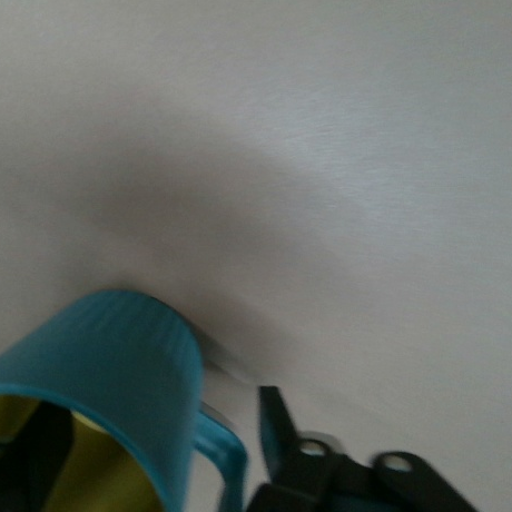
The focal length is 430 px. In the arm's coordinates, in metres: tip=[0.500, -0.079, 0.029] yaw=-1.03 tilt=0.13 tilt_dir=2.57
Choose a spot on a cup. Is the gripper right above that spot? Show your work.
Cup: at (114, 362)
Going straight down, the gripper lands at: (175, 369)
Offset right in the image ≈ -0.009 m
Offset up in the image ≈ 0.030 m
Image right, in the arm's axes = (cos(yaw), sin(yaw)) = (cos(-1.03), sin(-1.03)) = (0.515, -0.857)
Image up, in the arm's axes = (-sin(yaw), cos(yaw)) = (0.857, 0.515)
Move = offset right × image right + offset up × image up = -0.009 × (0.515, -0.857) + 0.030 × (0.857, 0.515) = (0.021, 0.023) m
New position = tip + move = (0.500, -0.079) + (0.021, 0.023) = (0.521, -0.056) m
Distance to move = √(0.021² + 0.023²) = 0.031 m
Lined up (within 0.02 m)? 0.031 ≥ 0.02, so no
